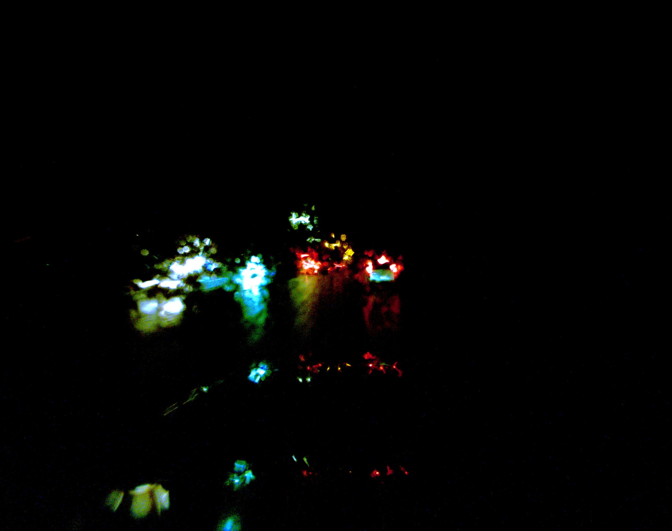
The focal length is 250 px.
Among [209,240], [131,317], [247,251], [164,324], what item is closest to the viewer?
[164,324]

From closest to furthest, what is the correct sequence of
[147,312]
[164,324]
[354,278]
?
[164,324]
[147,312]
[354,278]

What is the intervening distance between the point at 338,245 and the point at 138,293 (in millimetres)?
51255

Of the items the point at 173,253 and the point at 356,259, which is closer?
the point at 356,259

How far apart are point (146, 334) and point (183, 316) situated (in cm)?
213

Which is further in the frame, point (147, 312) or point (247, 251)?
point (247, 251)

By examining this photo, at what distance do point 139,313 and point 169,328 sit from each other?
3.60m

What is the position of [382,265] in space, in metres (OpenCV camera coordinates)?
(2.39, 0.06, 14.45)

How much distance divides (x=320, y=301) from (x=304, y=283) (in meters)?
44.7

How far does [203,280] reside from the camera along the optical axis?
1672cm

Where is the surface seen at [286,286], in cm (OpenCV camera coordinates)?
(-475, 192, 2204)

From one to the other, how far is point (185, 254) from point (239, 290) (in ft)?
31.9

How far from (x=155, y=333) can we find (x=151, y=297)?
976 cm

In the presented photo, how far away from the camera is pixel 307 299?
11059mm

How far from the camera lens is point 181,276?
1475cm

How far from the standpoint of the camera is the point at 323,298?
1149 cm

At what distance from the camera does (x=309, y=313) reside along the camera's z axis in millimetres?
7755

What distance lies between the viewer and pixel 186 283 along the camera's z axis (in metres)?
14.7

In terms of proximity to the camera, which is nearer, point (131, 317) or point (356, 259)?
point (131, 317)

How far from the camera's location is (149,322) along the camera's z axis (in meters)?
7.23

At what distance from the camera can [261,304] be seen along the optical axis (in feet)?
70.1

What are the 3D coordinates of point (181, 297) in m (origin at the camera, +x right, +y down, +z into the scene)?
(-9.12, 1.86, 14.38)

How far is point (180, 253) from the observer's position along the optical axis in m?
21.9
